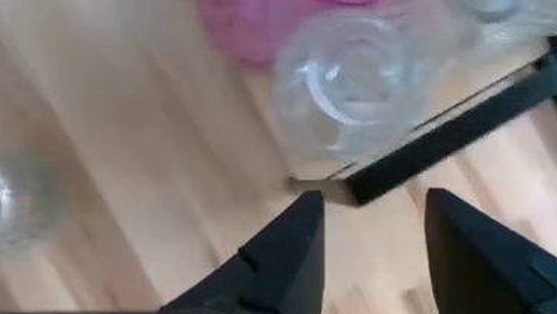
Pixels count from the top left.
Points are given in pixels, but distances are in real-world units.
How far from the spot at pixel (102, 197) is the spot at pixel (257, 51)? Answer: roughly 14.6cm
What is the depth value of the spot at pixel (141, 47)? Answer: roughly 33.5cm
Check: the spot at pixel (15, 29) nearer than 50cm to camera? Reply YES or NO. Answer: YES
